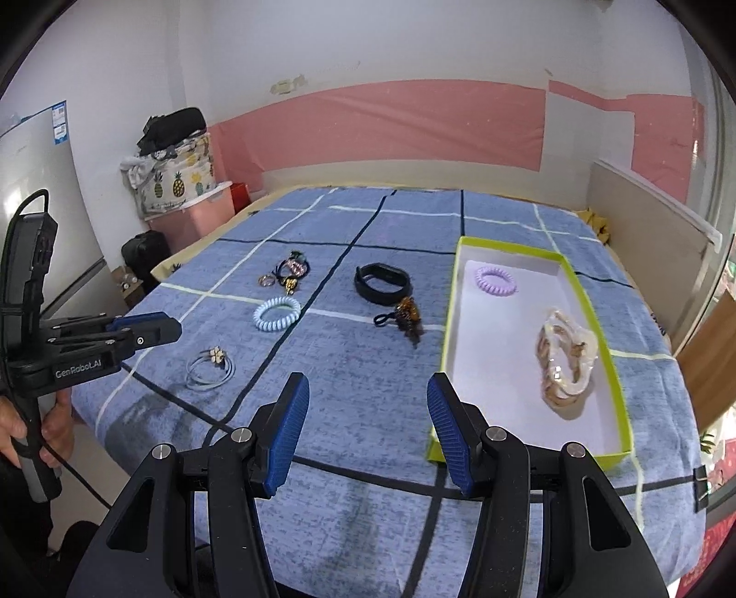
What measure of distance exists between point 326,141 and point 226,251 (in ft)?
4.348

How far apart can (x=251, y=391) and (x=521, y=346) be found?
0.242 m

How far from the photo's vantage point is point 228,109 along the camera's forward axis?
1.433 m

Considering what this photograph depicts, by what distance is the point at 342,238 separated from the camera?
0.436 m

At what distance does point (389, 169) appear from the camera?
56.70 inches

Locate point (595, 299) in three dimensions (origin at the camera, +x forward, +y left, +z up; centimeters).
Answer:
(27.5, -29.5, 1.2)

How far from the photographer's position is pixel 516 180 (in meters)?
1.221

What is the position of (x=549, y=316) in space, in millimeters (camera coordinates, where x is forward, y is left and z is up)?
(206, -157, -7)

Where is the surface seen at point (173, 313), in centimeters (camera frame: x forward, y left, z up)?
(31.5, 25.7, -0.6)

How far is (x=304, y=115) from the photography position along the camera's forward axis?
1365mm

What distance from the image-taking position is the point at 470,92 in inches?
40.36

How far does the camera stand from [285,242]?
44.5cm

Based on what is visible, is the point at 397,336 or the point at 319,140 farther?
the point at 319,140

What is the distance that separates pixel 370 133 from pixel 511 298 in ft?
4.656

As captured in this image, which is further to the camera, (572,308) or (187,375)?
(572,308)

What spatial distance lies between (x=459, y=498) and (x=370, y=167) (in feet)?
5.289

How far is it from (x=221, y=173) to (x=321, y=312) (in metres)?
2.036

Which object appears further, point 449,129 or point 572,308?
point 449,129

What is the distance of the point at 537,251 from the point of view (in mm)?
317

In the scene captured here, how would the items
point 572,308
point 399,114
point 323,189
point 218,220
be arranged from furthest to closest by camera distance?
point 218,220
point 399,114
point 323,189
point 572,308

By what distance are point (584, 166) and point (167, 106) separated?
259.2 cm

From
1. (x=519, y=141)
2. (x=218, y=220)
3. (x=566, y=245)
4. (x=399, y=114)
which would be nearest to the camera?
(x=566, y=245)

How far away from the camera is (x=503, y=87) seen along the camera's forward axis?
94.3 centimetres
